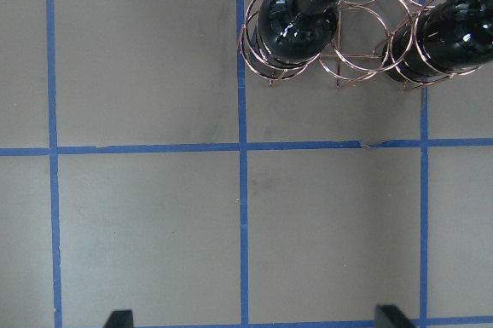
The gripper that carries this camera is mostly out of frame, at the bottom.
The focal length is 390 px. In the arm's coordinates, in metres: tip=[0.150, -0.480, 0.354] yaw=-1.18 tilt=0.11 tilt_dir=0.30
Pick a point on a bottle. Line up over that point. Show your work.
Bottle: pixel (297, 25)
Spot straight below the gripper: (229, 220)
Offset right in the image ≈ 0.053 m
Offset up in the image ≈ 0.181 m
Image right, in the arm's axes = (cos(yaw), sin(yaw)) = (cos(-1.18), sin(-1.18)) = (0.381, -0.925)
Image up, in the arm's axes = (-sin(yaw), cos(yaw)) = (0.925, 0.381)
Move = offset right * image right + offset up * image up = 0.053 * (0.381, -0.925) + 0.181 * (0.925, 0.381) = (0.188, 0.020) m
Target = tip + move = (0.150, -0.480) + (0.188, 0.020) = (0.338, -0.460) m
Distance to move = sqrt(0.188^2 + 0.020^2) = 0.189 m
Lined up already (within 0.02 m)? 0.189 >= 0.02, so no
